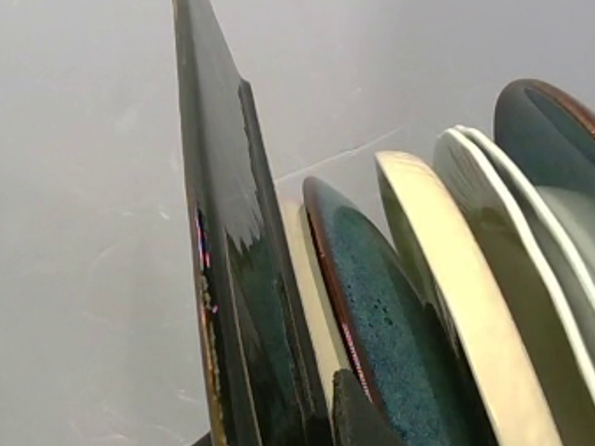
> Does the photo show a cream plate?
Yep.
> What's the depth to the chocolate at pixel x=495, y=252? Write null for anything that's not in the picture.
null
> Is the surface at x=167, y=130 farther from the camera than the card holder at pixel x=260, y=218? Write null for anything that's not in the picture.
null
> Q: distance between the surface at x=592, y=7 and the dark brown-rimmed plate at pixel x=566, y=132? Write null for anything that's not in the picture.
About 35 cm apart.
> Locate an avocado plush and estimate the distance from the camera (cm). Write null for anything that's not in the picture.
null
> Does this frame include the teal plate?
Yep.
